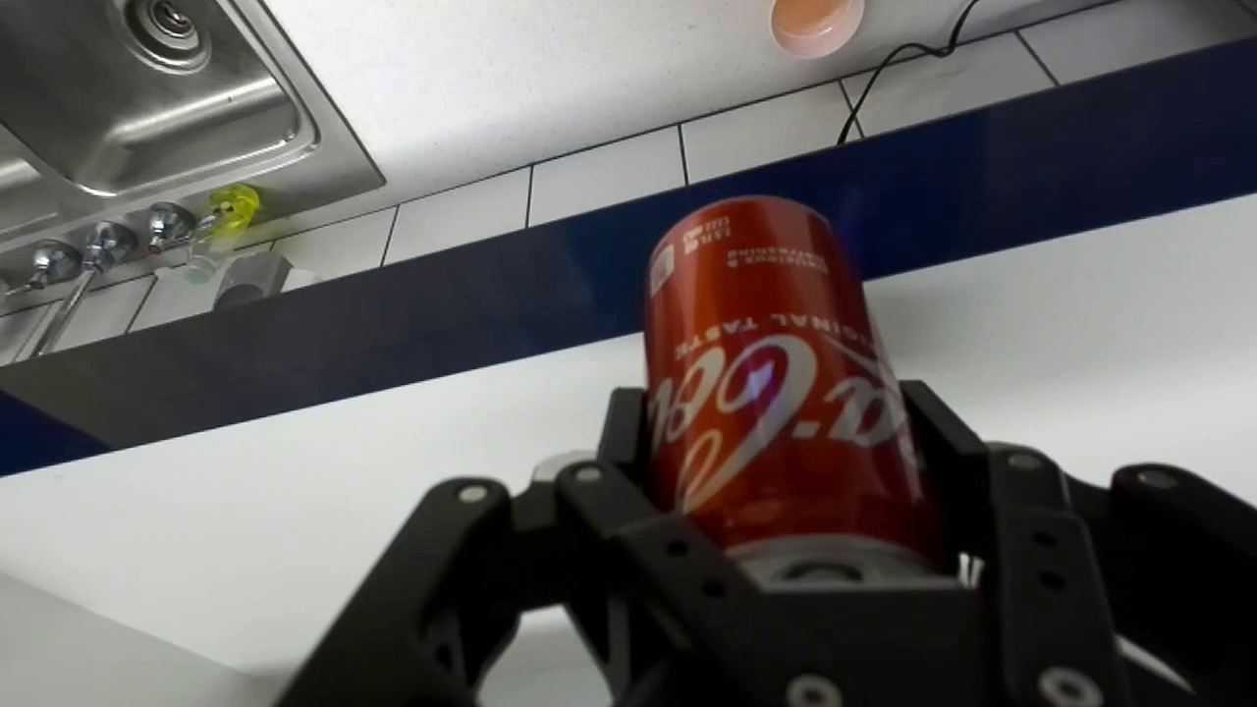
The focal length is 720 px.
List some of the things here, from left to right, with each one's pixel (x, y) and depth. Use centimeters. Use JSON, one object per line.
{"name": "chrome faucet", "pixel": [53, 262], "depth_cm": 102.2}
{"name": "chrome faucet", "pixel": [110, 243], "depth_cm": 99.9}
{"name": "stainless steel sink", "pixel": [110, 109], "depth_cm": 99.3}
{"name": "yellow dish soap bottle", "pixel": [234, 207], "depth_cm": 94.8}

